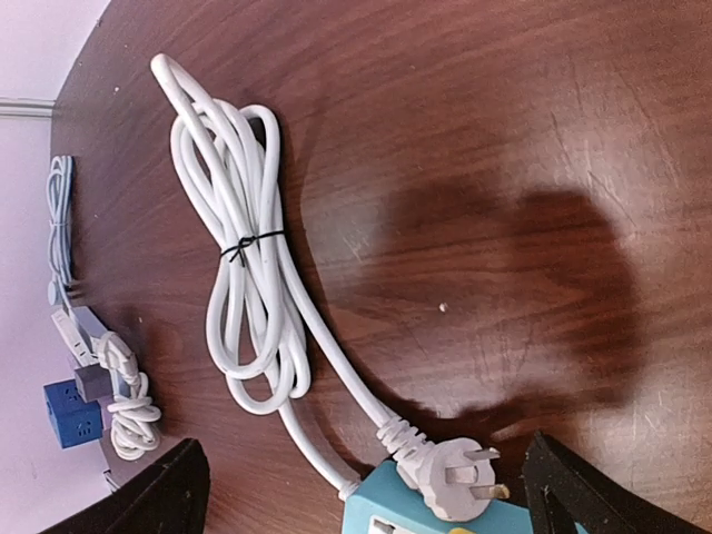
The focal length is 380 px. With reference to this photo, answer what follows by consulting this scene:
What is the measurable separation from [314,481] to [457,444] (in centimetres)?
10.9

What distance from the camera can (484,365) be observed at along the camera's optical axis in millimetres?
141

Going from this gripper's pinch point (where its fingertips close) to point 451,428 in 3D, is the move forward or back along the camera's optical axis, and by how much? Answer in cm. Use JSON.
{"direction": "forward", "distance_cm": 5.9}

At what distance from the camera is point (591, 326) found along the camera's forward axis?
0.383 ft

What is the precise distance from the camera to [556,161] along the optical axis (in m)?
0.12

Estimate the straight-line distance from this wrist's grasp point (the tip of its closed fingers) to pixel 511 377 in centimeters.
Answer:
7.2

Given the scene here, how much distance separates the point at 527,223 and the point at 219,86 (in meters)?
0.20

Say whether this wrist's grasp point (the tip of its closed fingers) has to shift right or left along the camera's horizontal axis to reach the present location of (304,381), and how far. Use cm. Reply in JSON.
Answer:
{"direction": "left", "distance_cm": 3.0}

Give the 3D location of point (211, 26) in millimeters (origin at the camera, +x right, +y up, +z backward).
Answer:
(-104, 166, -212)

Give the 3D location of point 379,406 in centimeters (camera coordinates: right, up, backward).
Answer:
(0.8, -6.4, -16.2)

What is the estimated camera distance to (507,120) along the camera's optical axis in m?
0.12

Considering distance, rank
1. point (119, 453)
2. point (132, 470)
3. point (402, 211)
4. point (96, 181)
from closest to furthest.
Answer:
point (402, 211), point (119, 453), point (96, 181), point (132, 470)

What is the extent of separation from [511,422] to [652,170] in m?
0.11

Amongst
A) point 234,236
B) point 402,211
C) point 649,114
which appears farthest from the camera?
point 234,236

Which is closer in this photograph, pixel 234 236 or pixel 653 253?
pixel 653 253

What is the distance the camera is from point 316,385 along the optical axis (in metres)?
0.19

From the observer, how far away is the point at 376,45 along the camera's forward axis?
0.492 feet

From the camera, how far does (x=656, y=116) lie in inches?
3.74

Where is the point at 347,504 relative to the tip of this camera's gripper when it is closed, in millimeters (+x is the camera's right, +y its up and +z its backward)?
(-8, -54, -55)

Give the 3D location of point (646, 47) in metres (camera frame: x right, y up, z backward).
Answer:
(0.102, 0.077, -0.092)

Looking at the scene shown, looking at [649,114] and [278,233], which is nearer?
[649,114]

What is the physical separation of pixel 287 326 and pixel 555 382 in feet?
0.40

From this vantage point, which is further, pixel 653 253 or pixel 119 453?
pixel 119 453

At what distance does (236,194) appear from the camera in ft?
0.57

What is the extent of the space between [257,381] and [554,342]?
16.8cm

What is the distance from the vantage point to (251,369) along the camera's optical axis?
6.66 inches

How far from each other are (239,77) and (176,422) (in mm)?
286
